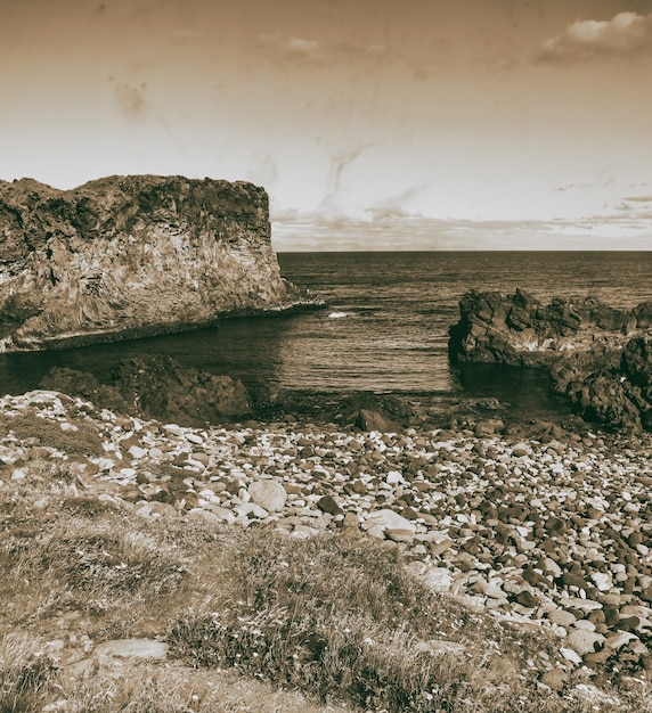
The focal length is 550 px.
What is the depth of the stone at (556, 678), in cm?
714.3
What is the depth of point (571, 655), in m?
8.07
